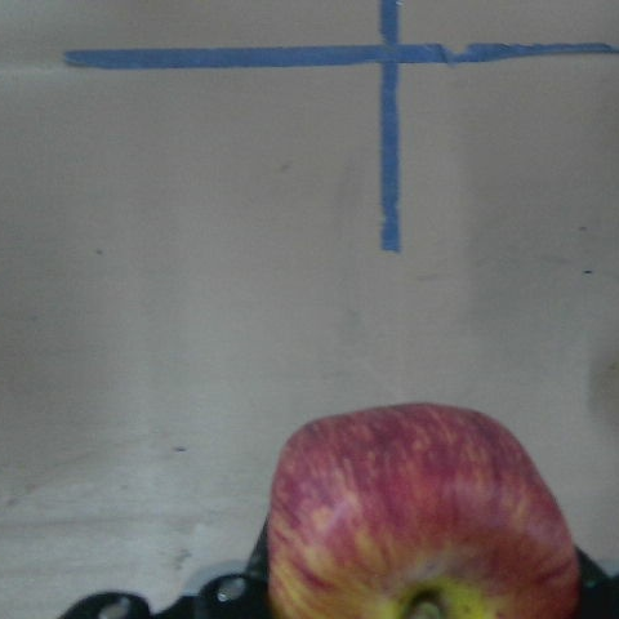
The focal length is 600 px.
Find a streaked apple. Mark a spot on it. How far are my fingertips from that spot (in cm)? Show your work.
Where the fingertips would meet: at (401, 527), depth ≈ 16.0 cm
Streaked apple: at (413, 512), depth ≈ 10.5 cm
Forward = object depth - fingertip depth = 10.5 - 16.0 = -5.5 cm
Right of the fingertips ≈ -0.2 cm
Down from the fingertips ≈ -2.2 cm
Distance = √(forward² + right² + down²) = √((-5.5)² + (-0.2)² + (-2.2)²) = 5.9 cm
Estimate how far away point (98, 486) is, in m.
0.32
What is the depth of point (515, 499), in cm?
11.0
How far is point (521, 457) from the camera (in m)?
0.12
